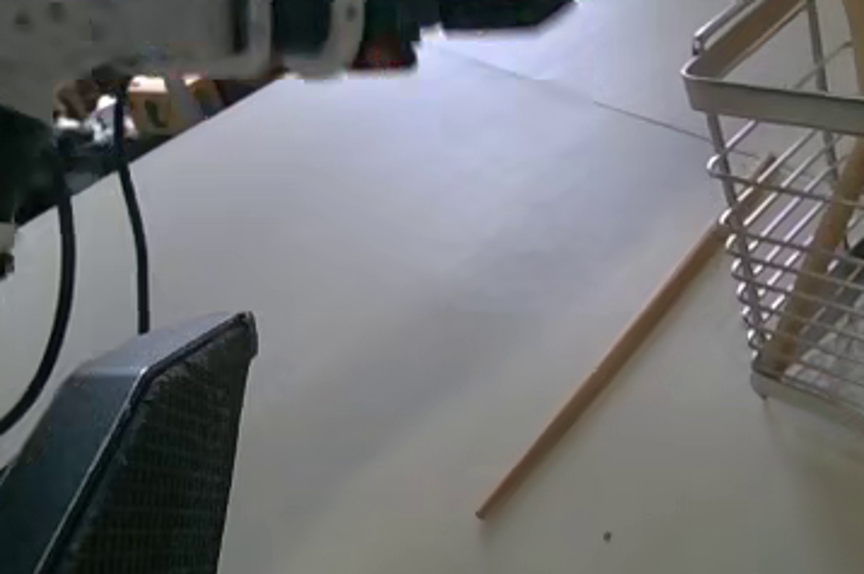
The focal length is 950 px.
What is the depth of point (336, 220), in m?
0.568
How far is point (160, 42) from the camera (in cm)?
33.7
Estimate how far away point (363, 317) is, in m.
0.477
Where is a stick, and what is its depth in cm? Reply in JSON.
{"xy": [570, 411], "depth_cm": 37.7}
